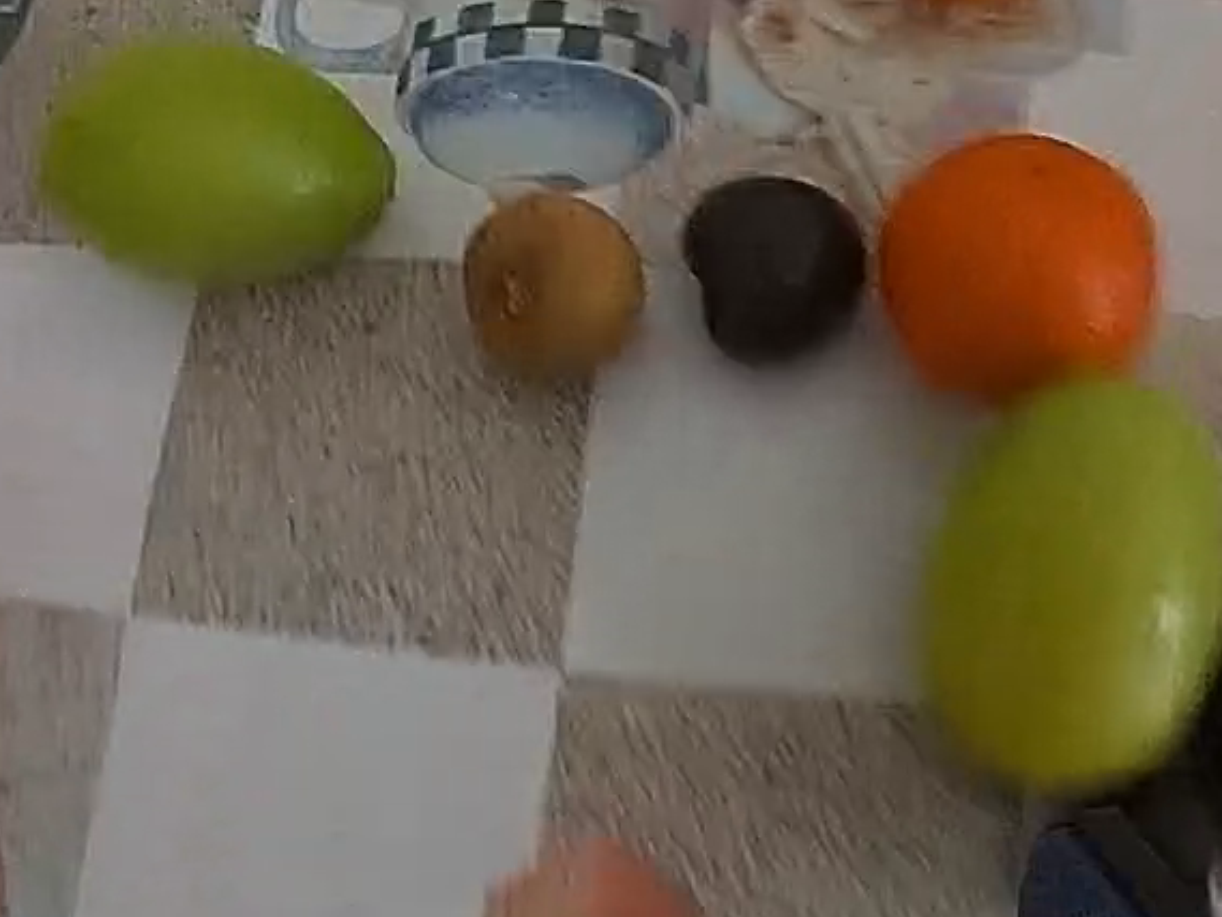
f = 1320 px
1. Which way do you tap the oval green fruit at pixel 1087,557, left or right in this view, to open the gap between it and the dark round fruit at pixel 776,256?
right
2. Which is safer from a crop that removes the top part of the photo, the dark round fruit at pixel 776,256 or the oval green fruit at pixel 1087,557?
the oval green fruit
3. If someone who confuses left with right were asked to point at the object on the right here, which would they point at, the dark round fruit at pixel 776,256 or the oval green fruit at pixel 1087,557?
the dark round fruit
